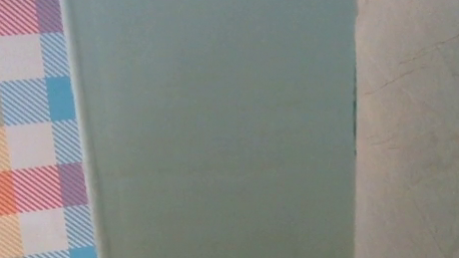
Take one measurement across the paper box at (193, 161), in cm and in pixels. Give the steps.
True size ≈ 4.5 cm
Endpoints: (84, 161), (355, 161)
Size in the image = 355 - 84 = 271 px
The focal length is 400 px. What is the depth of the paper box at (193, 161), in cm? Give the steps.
Depth = focal length × true size / size in the image = 400 × 4.5 / 271 = 6.6 cm
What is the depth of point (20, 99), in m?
0.769
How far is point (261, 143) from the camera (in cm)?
6.4
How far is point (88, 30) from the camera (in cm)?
6.1
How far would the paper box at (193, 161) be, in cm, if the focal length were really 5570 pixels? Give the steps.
Depth = focal length × true size / size in the image = 5570 × 4.5 / 271 = 92.5 cm
